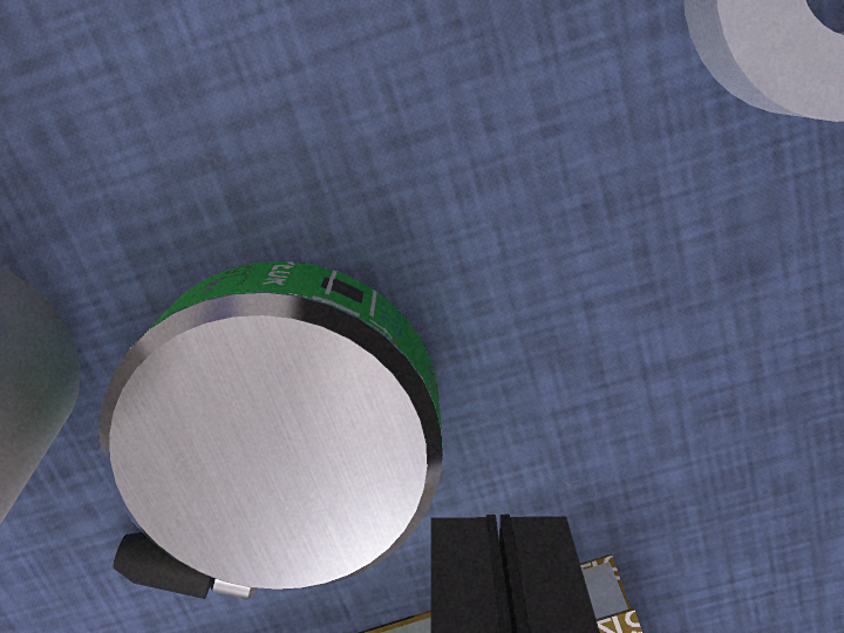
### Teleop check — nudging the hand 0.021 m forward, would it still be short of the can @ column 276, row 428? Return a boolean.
True

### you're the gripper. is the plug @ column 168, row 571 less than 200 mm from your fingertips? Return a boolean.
True

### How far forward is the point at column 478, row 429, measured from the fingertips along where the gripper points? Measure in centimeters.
About 9 cm.

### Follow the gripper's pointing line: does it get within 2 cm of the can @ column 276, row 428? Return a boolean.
False

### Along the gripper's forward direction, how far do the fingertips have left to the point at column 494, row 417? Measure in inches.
About 3 in.

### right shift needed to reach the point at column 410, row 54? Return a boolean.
False

